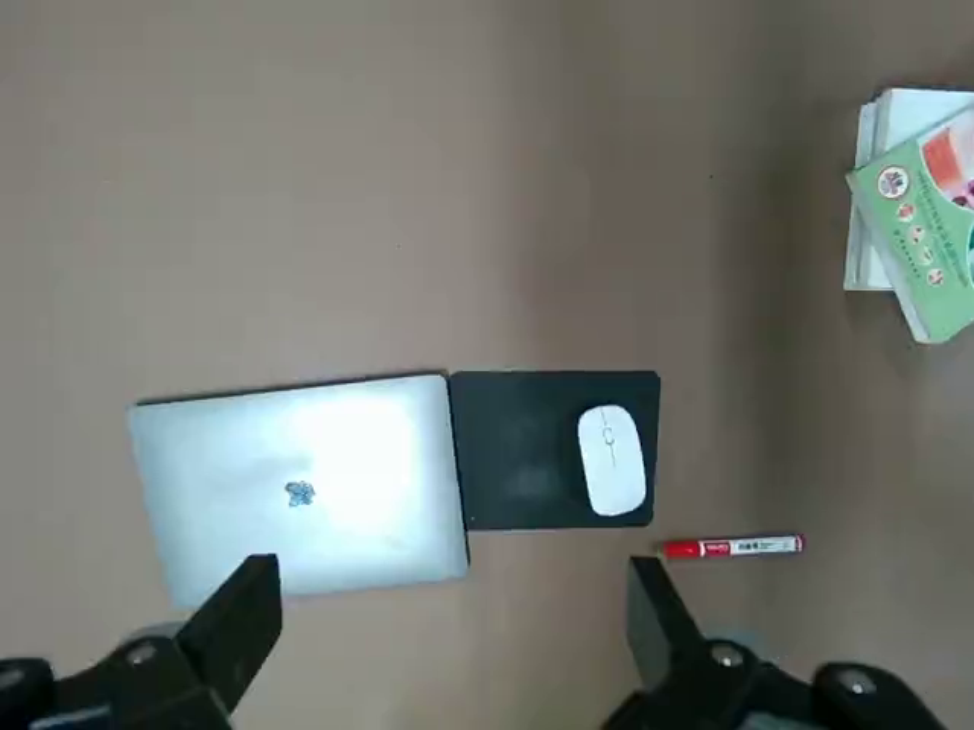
Question: Tell the distance of the fingers tips to the mouse at column 611, row 447. No need to be exact.
Answer: I estimate 43 centimetres.

Question: Along the gripper's pointing direction, how far is the fingertip plane from the laptop at column 332, row 478? No need to be exact.
Answer: 41 centimetres or so.

Question: Test item: indicate whether the laptop at column 332, row 478 is located left or right of the gripper.
Answer: For the laptop at column 332, row 478, it's left.

